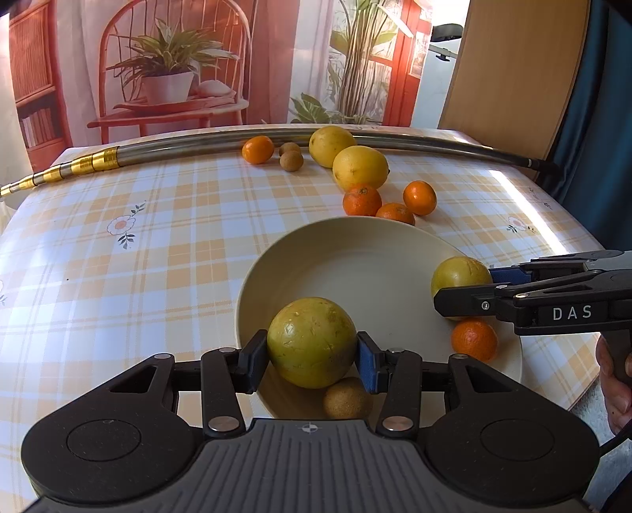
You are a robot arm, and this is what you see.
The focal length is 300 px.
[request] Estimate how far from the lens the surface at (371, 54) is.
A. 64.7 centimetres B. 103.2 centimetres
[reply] A
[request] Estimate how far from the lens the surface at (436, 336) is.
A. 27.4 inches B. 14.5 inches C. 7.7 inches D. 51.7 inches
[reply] C
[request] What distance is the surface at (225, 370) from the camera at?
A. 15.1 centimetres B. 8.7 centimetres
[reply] B
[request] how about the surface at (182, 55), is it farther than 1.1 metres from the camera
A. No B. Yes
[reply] A
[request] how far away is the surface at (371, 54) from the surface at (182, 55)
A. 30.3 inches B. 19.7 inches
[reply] B
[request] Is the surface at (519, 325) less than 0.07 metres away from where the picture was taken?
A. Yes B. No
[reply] B
